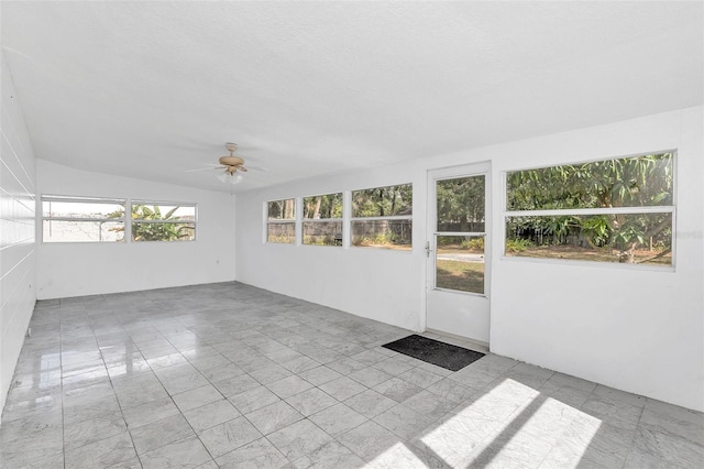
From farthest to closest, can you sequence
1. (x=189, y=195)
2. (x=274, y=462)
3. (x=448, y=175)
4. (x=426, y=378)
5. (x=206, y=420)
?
(x=189, y=195), (x=448, y=175), (x=426, y=378), (x=206, y=420), (x=274, y=462)

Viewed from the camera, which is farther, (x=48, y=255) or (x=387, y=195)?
(x=48, y=255)

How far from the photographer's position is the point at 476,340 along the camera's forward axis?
4.02 metres

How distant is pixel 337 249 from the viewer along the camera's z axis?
5758mm

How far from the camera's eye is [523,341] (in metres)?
3.49

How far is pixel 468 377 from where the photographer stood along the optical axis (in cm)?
311

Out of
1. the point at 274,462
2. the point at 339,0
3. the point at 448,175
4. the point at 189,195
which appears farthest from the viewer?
the point at 189,195

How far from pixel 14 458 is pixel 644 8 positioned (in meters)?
4.07

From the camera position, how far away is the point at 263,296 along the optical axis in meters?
6.79

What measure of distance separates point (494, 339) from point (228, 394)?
2742 millimetres

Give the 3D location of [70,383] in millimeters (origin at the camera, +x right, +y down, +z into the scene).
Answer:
(-2434, 1291, 2934)

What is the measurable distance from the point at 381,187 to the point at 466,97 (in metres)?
2.57

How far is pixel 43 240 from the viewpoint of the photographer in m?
6.27

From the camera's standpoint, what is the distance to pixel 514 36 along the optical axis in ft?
5.98

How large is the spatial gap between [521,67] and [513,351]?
2.76 meters

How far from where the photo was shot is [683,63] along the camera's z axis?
200 cm

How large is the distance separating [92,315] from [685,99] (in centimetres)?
732

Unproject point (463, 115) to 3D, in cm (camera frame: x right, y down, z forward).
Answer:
(98, -104, 296)

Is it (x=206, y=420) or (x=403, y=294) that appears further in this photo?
(x=403, y=294)

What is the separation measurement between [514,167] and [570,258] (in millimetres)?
1058

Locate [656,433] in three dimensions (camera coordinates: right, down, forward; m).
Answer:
(2.04, 1.33, 2.27)

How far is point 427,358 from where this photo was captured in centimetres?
355

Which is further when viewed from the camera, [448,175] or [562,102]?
[448,175]
